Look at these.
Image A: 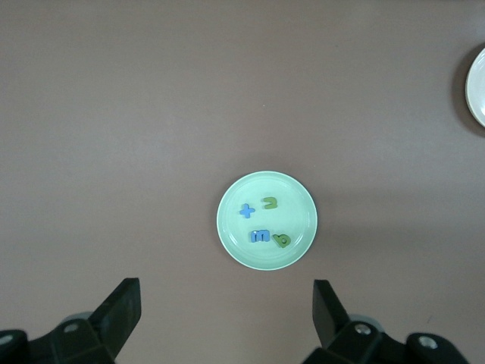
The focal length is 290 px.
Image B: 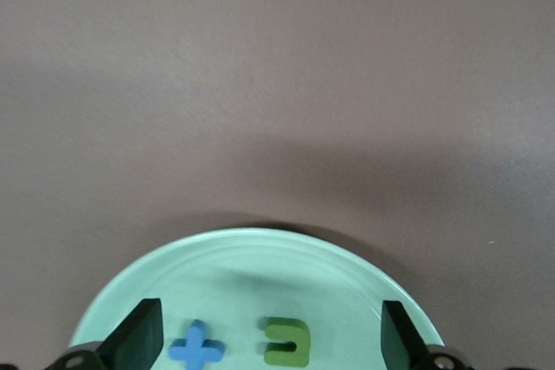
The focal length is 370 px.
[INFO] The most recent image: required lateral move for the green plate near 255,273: Left
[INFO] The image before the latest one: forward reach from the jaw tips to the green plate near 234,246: 0.431 meters
